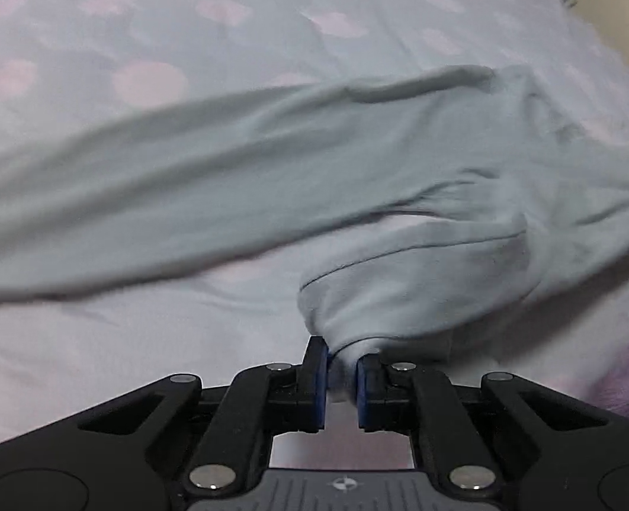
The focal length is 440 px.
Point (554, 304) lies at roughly 32.0 centimetres from the camera.
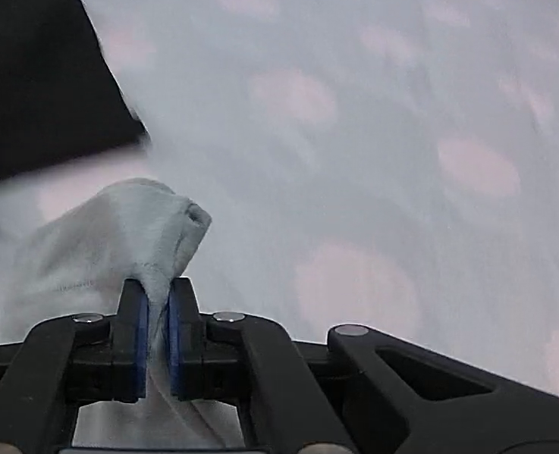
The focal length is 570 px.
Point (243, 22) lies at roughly 51.0 centimetres from the camera.
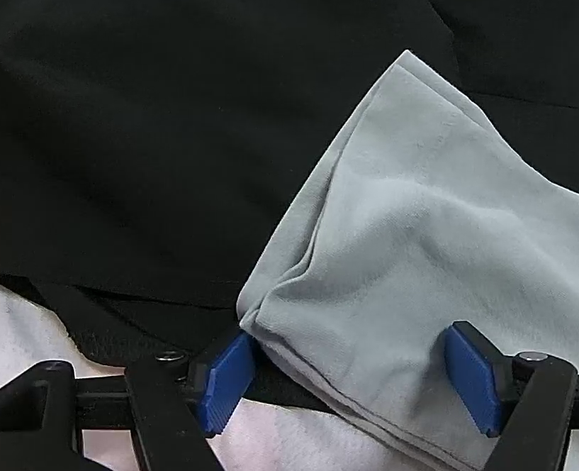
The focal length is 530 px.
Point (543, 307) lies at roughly 14.6 centimetres from the camera.
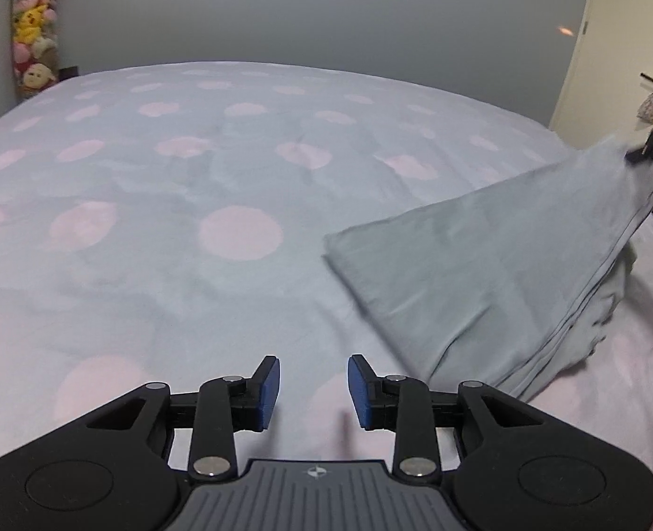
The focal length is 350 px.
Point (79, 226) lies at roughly 25.8 centimetres from the camera.
